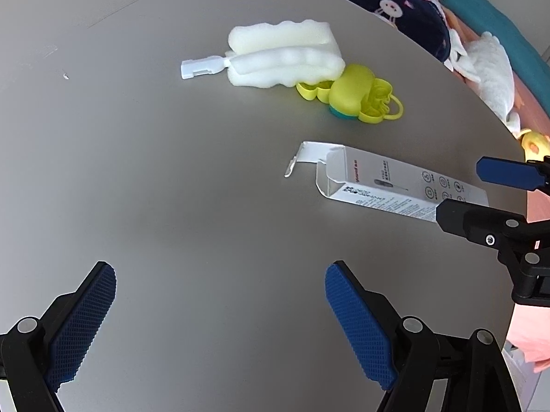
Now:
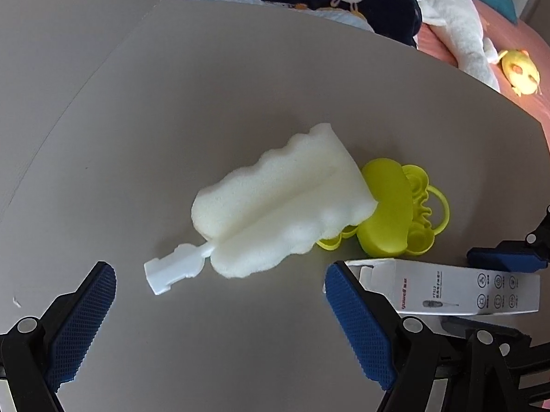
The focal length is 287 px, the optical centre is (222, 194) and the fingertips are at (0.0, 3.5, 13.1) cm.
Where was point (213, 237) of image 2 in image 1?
[236, 50]
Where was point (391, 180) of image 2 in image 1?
[362, 71]
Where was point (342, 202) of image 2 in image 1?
[321, 51]
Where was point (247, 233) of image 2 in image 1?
[258, 52]
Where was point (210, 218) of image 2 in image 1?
[239, 40]
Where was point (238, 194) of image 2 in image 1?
[260, 33]
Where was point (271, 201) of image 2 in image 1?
[279, 40]
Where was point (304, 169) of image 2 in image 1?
[305, 33]
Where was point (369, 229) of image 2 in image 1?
[336, 89]
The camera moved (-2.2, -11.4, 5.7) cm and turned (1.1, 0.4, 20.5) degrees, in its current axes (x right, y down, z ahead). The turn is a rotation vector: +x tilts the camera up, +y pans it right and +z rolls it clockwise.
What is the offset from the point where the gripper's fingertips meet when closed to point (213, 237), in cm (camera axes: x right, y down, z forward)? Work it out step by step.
Match in image 1: (236, 50)
Lens distortion: too large to triangulate
Depth ~ 12.9 cm
Right of the camera = (x - centre x) * depth / focal length = (213 - 222) * 12.9 / 287 = -0.4 cm
Down from the camera = (y - centre y) * depth / focal length = (237 - 194) * 12.9 / 287 = 1.9 cm
From the fingertips = (right, down, depth) - fingertips = (-0.4, 1.9, 12.9) - (0.0, 3.5, 13.1) = (-0.4, -1.6, -0.2) cm
Between the fingers? maybe
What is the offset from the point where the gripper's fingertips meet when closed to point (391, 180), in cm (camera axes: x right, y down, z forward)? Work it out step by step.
Match in image 1: (362, 71)
Lens distortion: too large to triangulate
Depth ~ 12.9 cm
Right of the camera ~ 8.7 cm
Down from the camera ~ -0.8 cm
From the fingertips = (right, down, depth) - fingertips = (8.7, -0.8, 12.9) - (0.0, 3.5, 13.1) = (8.7, -4.3, -0.2) cm
Between the fingers? no
